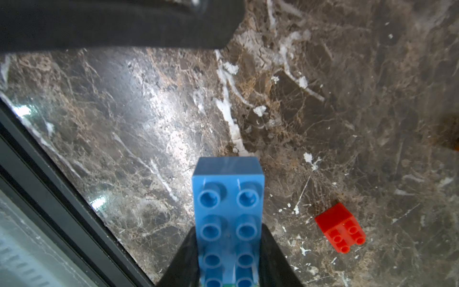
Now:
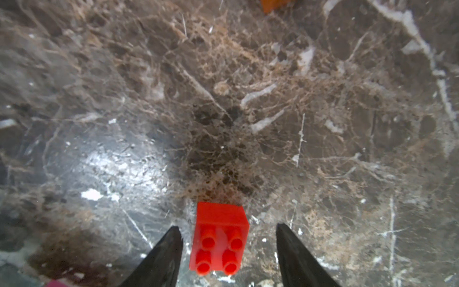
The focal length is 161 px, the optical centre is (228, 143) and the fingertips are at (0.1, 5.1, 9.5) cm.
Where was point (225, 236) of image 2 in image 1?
[343, 227]
